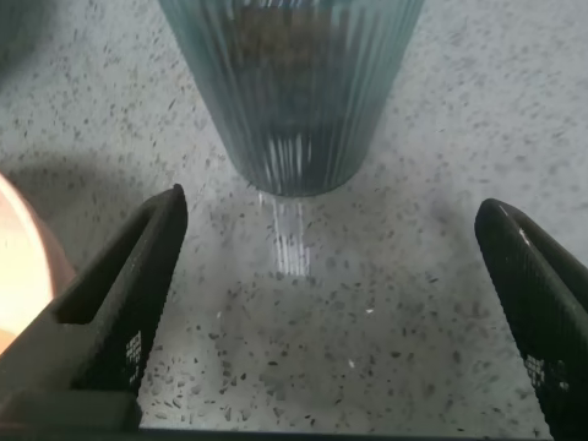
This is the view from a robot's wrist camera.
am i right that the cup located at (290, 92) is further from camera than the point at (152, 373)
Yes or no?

No

